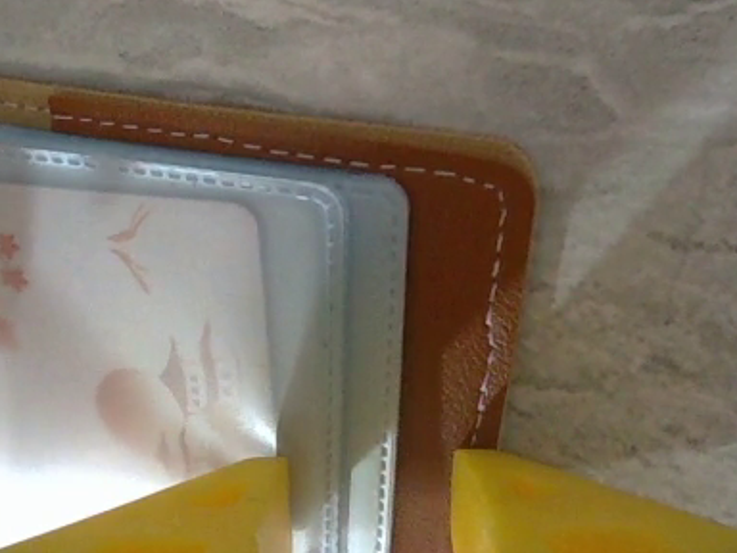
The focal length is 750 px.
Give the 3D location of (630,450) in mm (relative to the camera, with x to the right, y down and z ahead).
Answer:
(31, 20, 90)

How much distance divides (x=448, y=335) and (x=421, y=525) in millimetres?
27

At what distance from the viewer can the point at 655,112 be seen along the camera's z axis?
0.235 ft

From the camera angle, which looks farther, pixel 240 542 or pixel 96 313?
pixel 96 313

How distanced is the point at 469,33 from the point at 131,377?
0.059 metres

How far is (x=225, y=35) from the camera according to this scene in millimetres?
81

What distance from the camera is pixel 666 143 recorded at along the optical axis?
0.073 m

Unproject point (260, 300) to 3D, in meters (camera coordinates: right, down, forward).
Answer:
(-0.012, 0.003, 0.087)

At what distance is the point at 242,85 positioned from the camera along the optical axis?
0.083 meters

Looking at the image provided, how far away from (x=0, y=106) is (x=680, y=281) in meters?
0.082

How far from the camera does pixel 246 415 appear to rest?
0.309 feet

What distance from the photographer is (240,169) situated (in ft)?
0.268

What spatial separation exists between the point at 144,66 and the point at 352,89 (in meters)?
0.025

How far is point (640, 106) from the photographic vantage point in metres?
0.072

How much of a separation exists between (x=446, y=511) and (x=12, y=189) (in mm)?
67

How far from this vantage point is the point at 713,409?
8.5cm

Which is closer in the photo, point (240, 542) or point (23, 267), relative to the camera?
point (240, 542)

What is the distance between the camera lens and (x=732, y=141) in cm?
7.1

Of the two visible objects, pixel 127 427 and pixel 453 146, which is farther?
pixel 127 427

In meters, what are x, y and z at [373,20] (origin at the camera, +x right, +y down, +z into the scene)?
(0.000, -0.026, 0.075)
